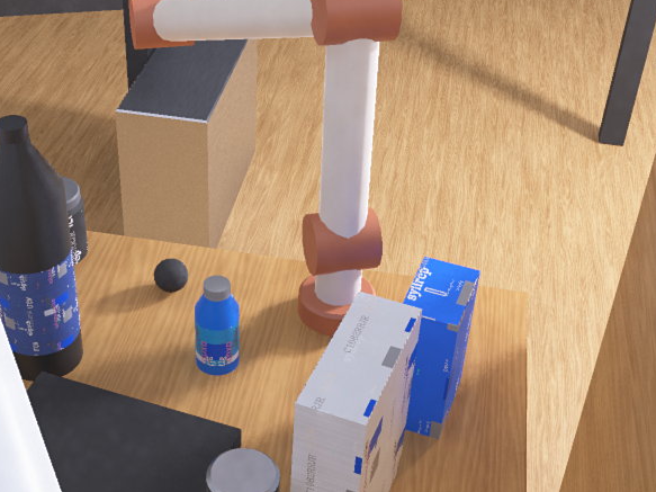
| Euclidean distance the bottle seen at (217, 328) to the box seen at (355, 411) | 0.33 metres. |
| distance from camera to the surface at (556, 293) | 2.71 metres. |
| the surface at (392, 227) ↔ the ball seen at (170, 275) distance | 1.64 metres. |
